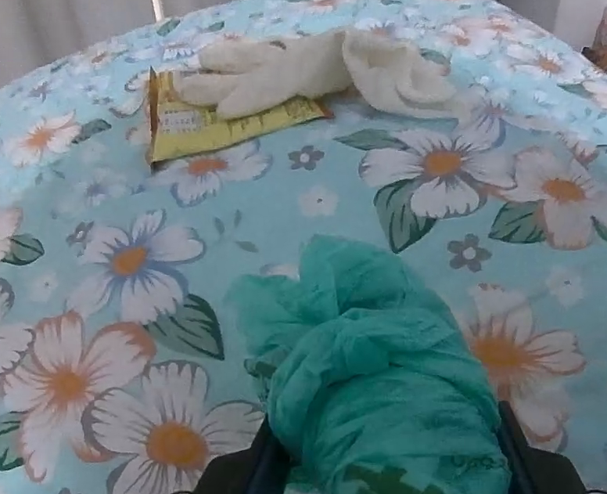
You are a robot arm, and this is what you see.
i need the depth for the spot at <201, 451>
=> About 0.147 m.
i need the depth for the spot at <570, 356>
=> About 0.150 m.
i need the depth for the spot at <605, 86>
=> About 0.300 m.
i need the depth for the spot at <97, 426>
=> About 0.156 m.
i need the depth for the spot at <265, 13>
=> About 0.405 m.
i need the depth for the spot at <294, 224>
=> About 0.212 m.
